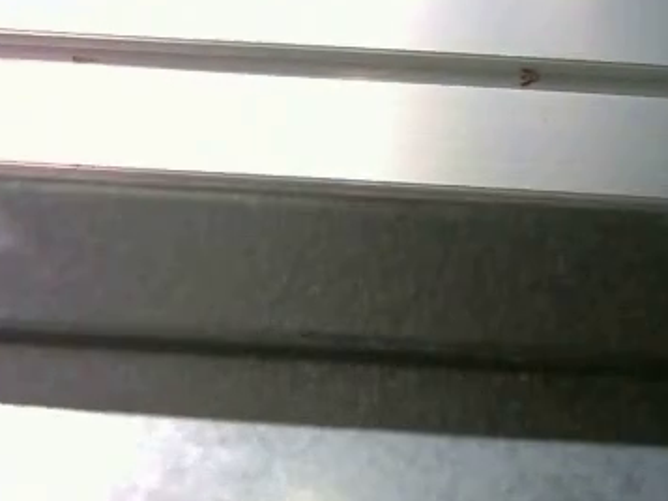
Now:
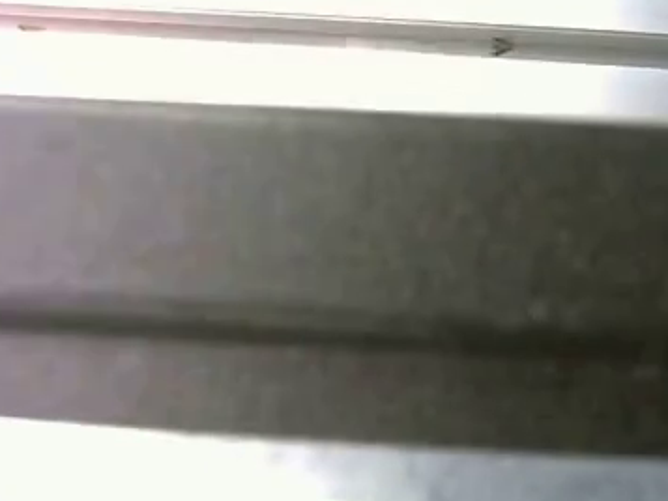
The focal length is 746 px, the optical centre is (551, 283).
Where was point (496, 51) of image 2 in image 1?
[524, 82]
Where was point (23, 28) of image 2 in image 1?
[77, 61]
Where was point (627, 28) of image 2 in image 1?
[648, 62]
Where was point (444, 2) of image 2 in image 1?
[475, 37]
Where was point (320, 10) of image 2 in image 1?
[358, 44]
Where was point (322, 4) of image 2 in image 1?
[360, 39]
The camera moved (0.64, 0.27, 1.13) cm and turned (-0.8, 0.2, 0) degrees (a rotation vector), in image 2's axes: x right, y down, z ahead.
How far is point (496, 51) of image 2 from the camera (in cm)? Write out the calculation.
Match in image 1: (524, 82)
Lens distortion: small
Without the rotation = (524, 82) rotated by (0.8, -0.2, 0) degrees = (521, 71)
Parallax in x = 521 - 496 = 25 px
Pixels from centre = 521 - 551 = -30 px
Depth = (focal length * move right - pixels from centre * move ahead) / parallax = (746 * 0.64 - (-30) * 1.13) / 25 = (477.44 - (-33.9)) / 25 = 511.34 / 25 = 20.5 cm
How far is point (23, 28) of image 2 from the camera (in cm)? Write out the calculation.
Match in image 1: (77, 61)
Lens distortion: too large to triangulate
Estimated depth: about 20.7 cm
